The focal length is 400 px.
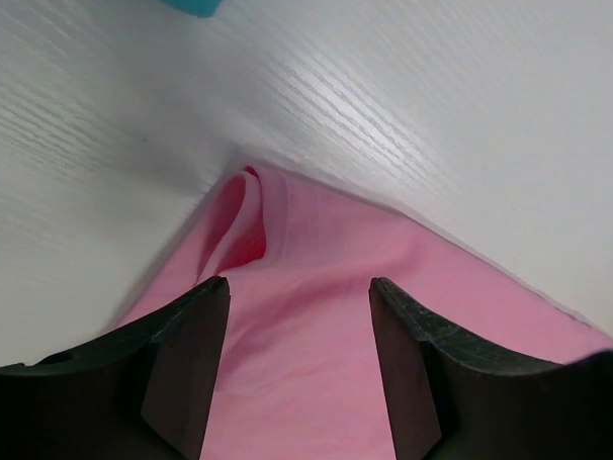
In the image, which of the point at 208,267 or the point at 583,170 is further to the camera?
the point at 583,170

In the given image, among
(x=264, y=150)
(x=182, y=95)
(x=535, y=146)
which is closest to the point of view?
(x=182, y=95)

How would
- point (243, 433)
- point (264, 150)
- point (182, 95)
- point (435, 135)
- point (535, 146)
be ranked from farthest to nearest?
point (243, 433) > point (535, 146) > point (435, 135) > point (264, 150) > point (182, 95)

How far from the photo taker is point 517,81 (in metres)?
0.20

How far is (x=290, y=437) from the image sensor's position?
27.6cm

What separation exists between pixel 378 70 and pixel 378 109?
0.056ft

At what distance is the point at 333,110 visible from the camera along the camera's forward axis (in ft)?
0.57

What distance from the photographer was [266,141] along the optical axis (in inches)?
6.75

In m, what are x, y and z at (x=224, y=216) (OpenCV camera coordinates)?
(-0.037, -0.006, 0.179)

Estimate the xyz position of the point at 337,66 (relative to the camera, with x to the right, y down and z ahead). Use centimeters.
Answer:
(1.3, -6.8, 16.5)

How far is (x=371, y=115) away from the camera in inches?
7.11

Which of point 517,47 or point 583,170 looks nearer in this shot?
point 517,47

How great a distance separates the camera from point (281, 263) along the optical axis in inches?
7.21

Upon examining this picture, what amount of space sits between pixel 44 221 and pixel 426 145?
0.17m

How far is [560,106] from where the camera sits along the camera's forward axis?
212mm

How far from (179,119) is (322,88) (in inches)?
2.35

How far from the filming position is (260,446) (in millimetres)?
270

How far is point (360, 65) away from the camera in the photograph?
0.17 m

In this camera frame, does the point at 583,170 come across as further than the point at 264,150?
Yes

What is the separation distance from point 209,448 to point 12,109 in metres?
0.22

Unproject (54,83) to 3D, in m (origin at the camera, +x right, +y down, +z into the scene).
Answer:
(-0.087, -0.051, 0.138)

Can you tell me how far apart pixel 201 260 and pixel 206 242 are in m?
0.01

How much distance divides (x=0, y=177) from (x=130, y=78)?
0.06m
